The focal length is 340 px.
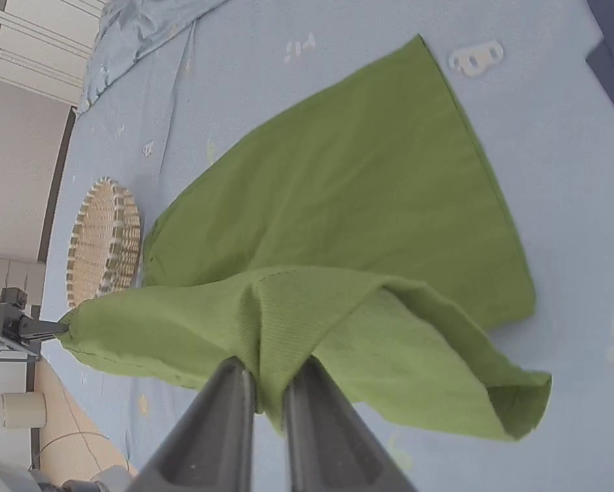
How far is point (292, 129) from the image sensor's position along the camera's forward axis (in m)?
0.374

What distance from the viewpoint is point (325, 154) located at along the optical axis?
1.116 ft

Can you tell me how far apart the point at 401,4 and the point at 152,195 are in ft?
1.677

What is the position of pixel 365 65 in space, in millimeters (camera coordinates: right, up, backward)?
(67, 189, -329)

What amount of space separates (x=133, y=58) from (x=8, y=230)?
2973mm

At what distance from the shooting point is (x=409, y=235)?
27.5cm

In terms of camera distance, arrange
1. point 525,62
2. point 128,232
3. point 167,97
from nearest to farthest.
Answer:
point 525,62 → point 128,232 → point 167,97

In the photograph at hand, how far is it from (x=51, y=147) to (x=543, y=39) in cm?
389.3

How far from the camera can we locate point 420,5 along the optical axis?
0.291 meters

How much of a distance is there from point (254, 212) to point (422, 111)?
211 millimetres

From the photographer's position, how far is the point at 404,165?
0.288 meters

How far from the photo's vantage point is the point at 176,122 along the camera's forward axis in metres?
0.564

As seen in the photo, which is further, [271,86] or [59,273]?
[59,273]

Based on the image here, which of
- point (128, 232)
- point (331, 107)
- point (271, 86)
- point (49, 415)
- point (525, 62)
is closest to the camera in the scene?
point (525, 62)

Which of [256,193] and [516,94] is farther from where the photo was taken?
[256,193]

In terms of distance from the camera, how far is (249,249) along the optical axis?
37.9 cm

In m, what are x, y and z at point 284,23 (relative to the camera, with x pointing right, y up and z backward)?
(-0.026, 0.315, -0.416)

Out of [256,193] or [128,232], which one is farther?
[128,232]

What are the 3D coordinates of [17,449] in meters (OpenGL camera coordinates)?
(-2.808, -2.259, -2.494)

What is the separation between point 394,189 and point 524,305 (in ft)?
0.451

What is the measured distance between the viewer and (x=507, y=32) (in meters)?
0.240

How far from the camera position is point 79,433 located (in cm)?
206.7

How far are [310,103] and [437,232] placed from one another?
205 mm
